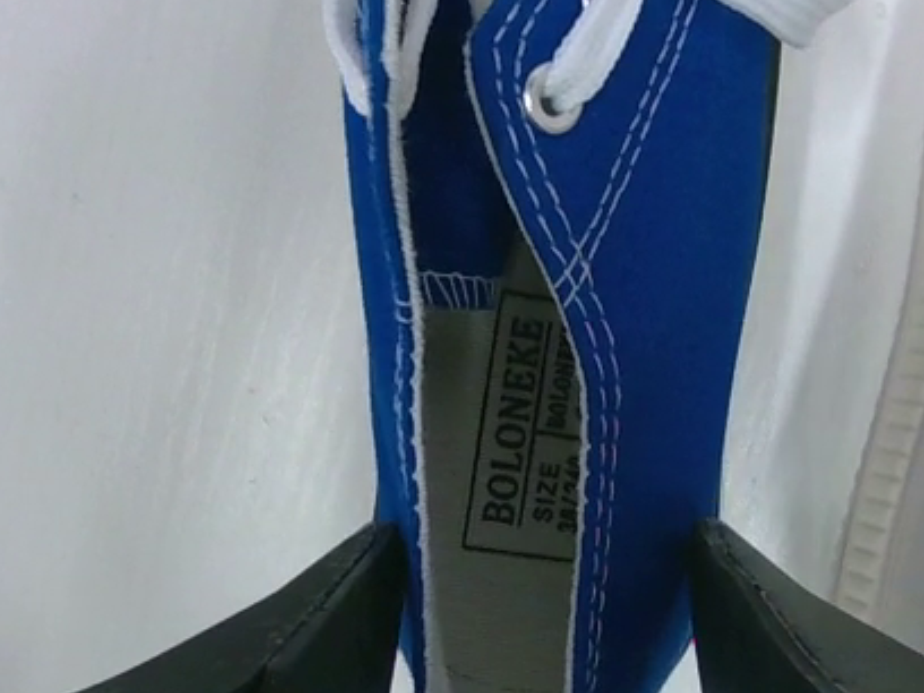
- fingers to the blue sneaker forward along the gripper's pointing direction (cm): 3.6
